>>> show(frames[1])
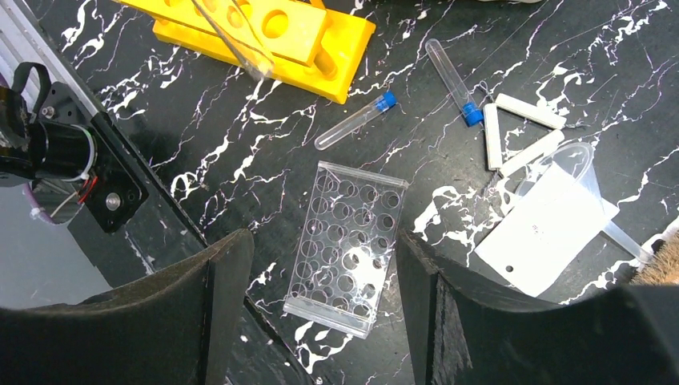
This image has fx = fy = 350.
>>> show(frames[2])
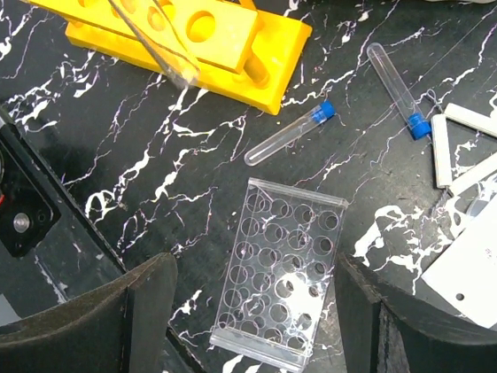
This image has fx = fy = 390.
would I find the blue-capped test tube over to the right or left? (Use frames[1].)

right

